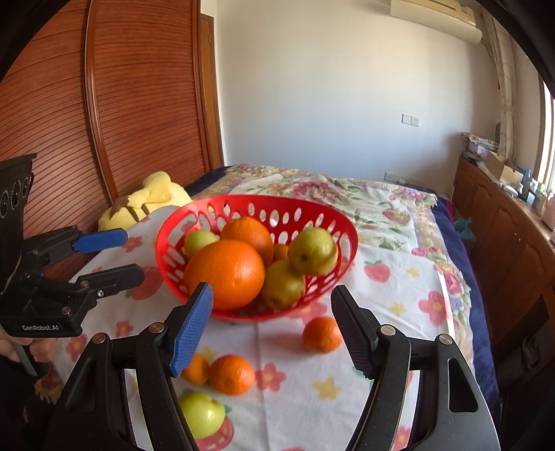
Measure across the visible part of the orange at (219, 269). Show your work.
Real size ≈ 7.8 cm
Opposite edges: (193, 254), (258, 293)
Size in pixels = √((258 − 193)² + (293 − 254)²) = 76 px
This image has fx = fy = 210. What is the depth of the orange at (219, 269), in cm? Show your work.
Distance = focal length × real size / size in pixels = 210 × 7.8 / 76 = 21.6 cm
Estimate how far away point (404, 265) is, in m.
0.322
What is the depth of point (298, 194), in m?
1.150
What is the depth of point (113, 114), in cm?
61.8
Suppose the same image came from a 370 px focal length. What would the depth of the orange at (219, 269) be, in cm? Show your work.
Distance = focal length × real size / size in pixels = 370 × 7.8 / 76 = 38.0 cm
